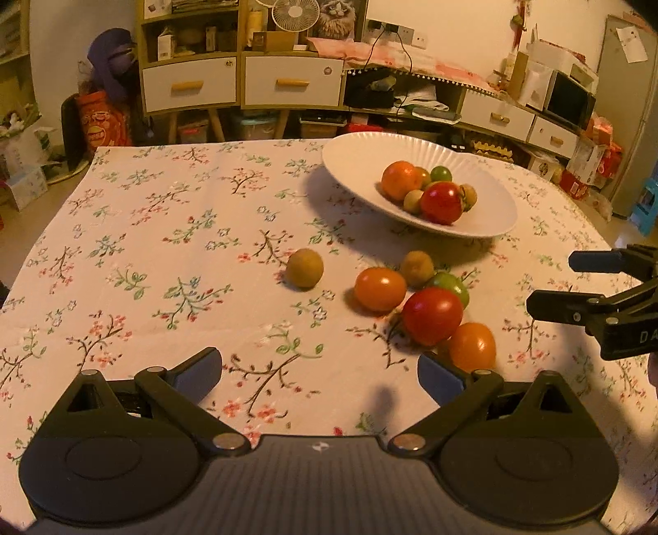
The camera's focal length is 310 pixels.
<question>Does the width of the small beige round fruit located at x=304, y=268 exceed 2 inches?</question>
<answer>No.</answer>
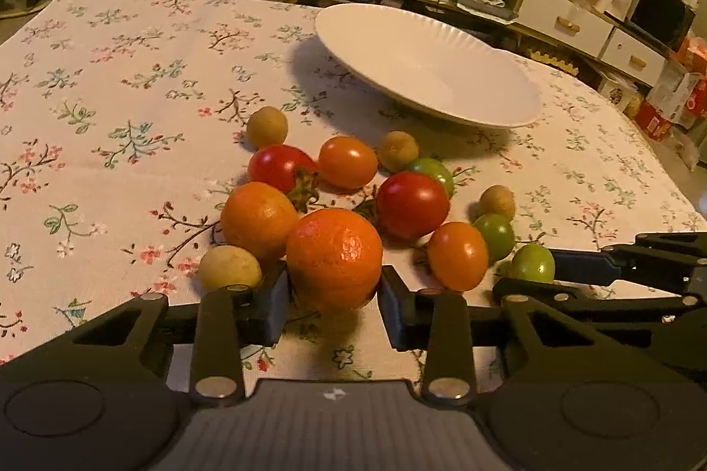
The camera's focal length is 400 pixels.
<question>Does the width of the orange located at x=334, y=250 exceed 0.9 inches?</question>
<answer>Yes.</answer>
